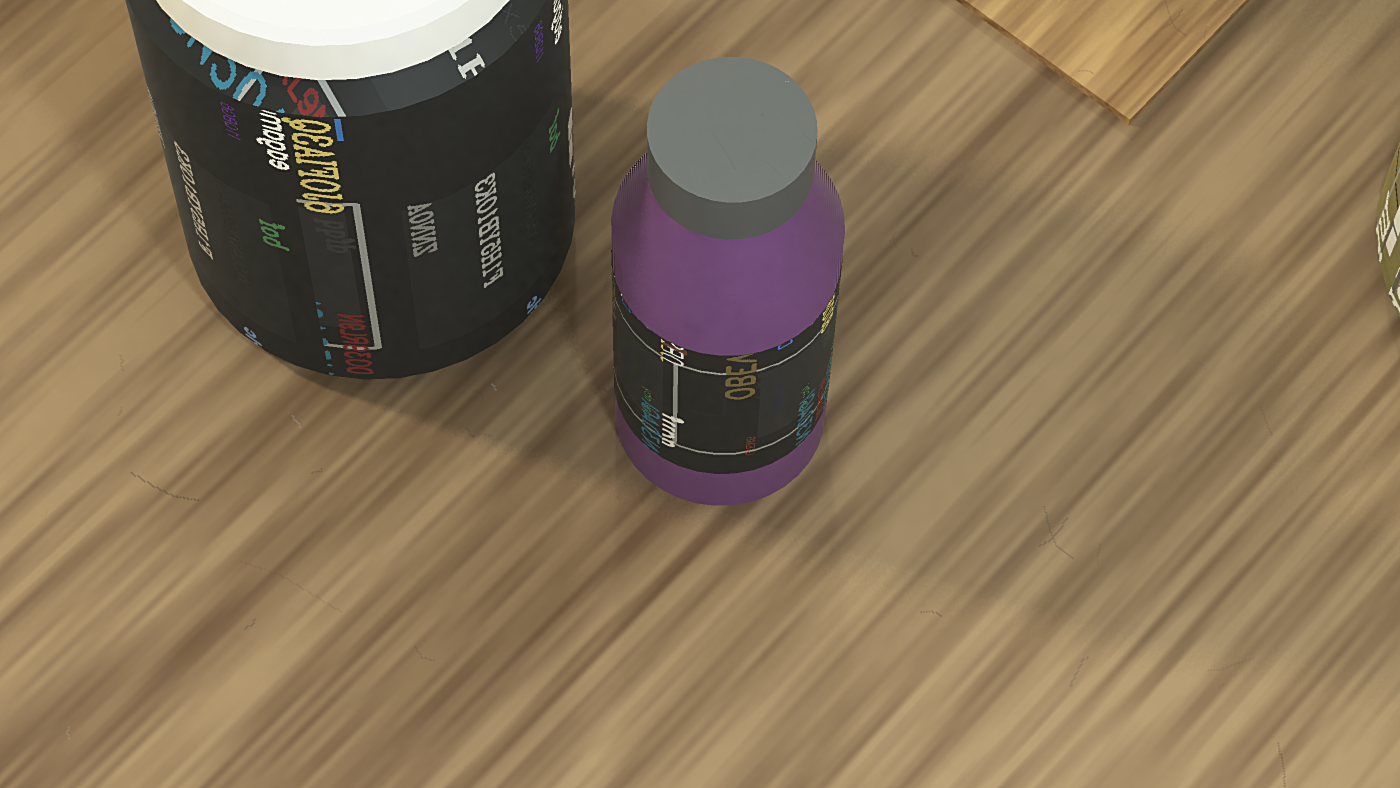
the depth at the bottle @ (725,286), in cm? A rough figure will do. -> 59 cm
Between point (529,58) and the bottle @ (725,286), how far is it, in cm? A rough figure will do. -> 6 cm
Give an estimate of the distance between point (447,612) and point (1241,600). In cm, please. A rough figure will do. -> 16 cm
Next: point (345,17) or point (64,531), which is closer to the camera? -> Point (345,17)
